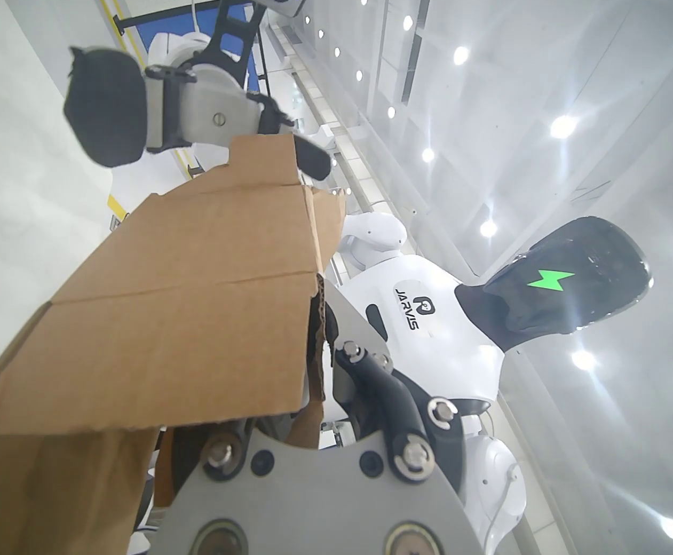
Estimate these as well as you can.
Prompt: How far does the surface at x=420, y=88 lie from the point of view of this shot in centimetres?
Response: 473 cm

Prompt: How far does the surface at x=589, y=171 lie from the point of view of this shot in centimetres?
Response: 311 cm

Prompt: How far does the surface at x=429, y=443 lie from the point of view of this shot in centimetres?
Response: 7 cm

